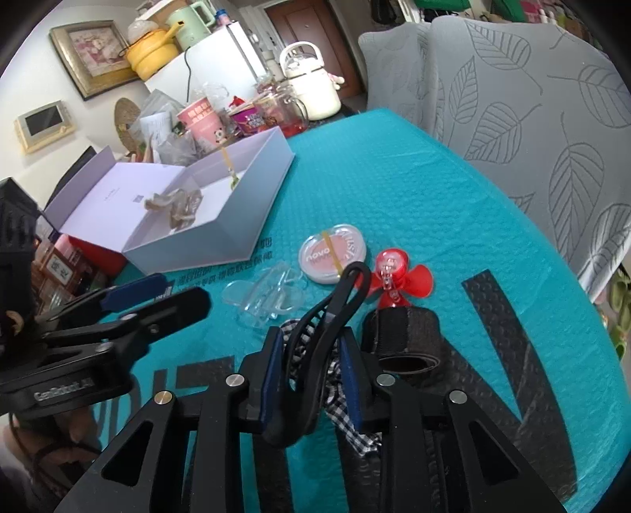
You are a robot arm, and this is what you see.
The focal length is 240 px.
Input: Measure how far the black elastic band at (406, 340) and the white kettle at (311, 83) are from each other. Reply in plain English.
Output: Straight line: 517 mm.
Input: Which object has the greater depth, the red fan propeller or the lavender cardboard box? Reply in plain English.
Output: Farther: the lavender cardboard box
